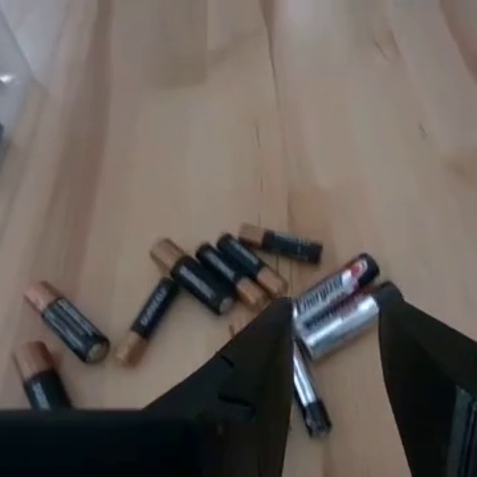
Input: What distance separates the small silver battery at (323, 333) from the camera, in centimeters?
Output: about 18 centimeters
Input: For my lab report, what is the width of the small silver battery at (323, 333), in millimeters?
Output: about 14 millimeters
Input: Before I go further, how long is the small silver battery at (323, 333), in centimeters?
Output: about 5 centimeters
